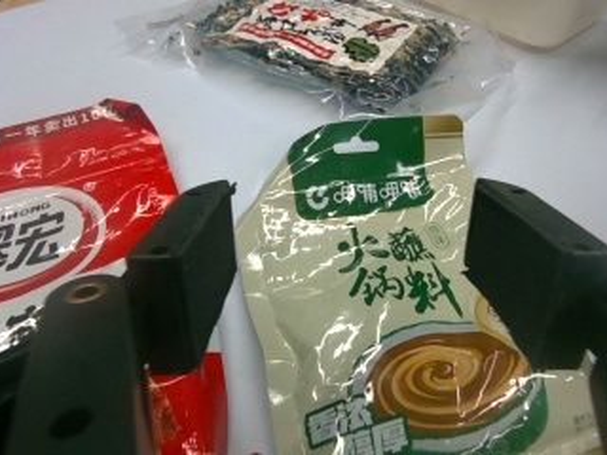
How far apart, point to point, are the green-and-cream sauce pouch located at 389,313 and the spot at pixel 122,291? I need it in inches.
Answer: 4.4
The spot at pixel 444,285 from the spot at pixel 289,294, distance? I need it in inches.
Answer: 2.7
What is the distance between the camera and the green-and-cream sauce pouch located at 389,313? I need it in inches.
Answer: 6.4
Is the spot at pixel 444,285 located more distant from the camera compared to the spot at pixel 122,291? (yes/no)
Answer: yes
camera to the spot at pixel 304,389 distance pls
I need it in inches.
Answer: 5.8
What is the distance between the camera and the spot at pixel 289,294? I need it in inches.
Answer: 7.0
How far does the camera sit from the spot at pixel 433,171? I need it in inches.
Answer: 8.3
